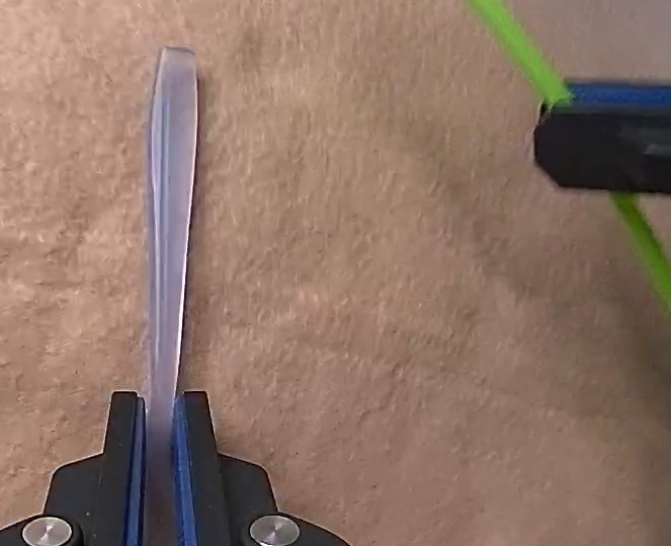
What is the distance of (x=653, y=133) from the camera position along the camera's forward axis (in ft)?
0.37

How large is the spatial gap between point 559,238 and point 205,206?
109 mm

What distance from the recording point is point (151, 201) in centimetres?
13.4

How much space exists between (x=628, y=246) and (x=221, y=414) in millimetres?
148

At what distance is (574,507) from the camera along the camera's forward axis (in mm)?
167

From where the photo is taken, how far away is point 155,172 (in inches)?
5.33

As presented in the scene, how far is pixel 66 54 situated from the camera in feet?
0.43

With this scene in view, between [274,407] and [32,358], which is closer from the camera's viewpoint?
[32,358]

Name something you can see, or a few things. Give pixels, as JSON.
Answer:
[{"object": "clear spoon", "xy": [170, 224]}]

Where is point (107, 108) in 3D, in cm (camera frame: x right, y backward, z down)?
(-5.2, -13.4, -3.8)

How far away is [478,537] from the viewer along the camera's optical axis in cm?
15.2

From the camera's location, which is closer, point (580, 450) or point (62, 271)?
point (62, 271)

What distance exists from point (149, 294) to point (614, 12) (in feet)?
0.73

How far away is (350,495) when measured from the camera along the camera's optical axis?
0.14 meters

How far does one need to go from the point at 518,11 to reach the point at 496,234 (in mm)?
86

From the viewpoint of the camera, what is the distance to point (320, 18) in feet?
0.55

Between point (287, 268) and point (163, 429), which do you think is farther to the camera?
point (287, 268)

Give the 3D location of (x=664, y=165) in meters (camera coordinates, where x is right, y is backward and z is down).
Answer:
(0.068, -0.112, -0.020)
